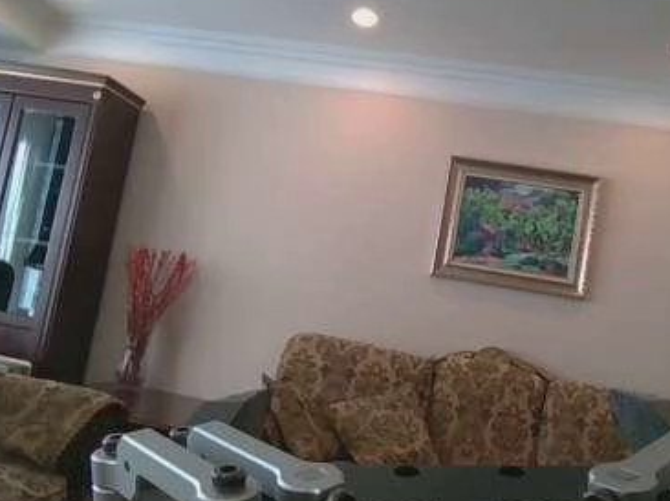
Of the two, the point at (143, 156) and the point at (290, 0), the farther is the point at (143, 156).
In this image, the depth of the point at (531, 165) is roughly 3.7 m.
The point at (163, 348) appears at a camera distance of 4.0 m.
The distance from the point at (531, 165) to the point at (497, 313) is 0.8 m.
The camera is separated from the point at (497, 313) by 3.7 m.
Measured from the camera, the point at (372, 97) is 3.9 m away.
